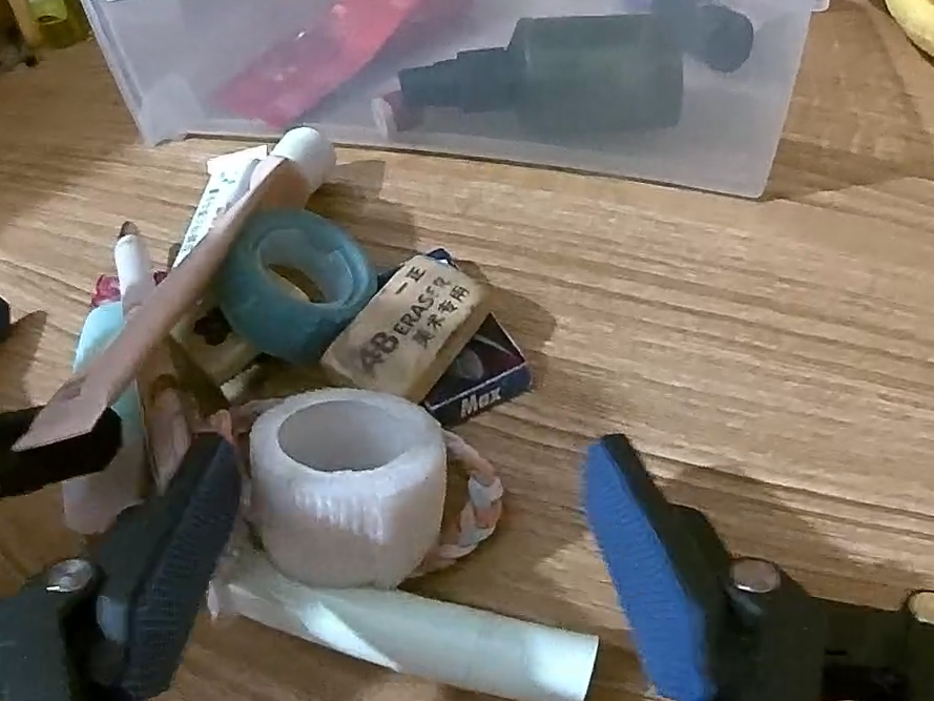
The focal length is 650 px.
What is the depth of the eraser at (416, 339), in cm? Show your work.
Physical size ≈ 2.5 cm
Endpoints: (370, 300), (449, 367)
Size in pixels = √((449 − 370)² + (367 − 300)²) = 104 px
Distance from the camera = focal length × physical size / size in pixels = 650 × 2.5 / 104 = 15.6 cm
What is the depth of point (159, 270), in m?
0.212
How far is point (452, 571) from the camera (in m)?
0.129
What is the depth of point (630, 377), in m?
0.154
